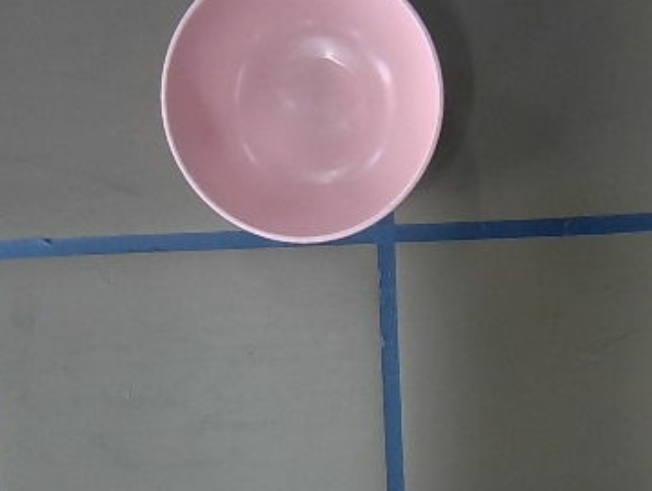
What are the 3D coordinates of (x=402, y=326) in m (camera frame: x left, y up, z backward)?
(-0.042, -0.045, -0.463)

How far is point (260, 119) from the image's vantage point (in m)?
0.454

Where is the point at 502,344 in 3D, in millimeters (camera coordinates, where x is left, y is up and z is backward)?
(-97, -55, -457)

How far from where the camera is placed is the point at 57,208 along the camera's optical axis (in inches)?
18.99

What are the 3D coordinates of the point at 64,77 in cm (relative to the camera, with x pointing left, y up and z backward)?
(14.1, 9.0, -47.6)

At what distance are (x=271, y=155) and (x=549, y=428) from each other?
0.214m

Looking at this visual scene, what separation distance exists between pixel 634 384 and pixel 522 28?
202mm

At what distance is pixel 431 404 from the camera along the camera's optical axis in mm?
465

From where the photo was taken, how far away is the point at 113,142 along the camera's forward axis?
0.475m

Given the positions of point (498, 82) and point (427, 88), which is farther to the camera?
point (498, 82)

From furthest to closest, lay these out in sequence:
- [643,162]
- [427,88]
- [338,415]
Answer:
1. [338,415]
2. [643,162]
3. [427,88]

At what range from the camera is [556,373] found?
0.454 metres

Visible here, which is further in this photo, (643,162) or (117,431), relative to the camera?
(117,431)

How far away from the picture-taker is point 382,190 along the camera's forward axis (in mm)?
421

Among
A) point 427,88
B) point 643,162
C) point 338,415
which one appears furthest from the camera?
point 338,415

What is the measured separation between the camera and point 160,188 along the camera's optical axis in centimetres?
47.4

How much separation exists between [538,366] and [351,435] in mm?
113

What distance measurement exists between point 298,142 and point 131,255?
0.114 m

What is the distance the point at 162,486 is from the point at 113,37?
0.252 m

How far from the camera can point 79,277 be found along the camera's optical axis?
48.4cm

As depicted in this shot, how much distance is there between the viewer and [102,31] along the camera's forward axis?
1.545 ft

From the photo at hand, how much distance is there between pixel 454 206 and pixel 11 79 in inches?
9.85
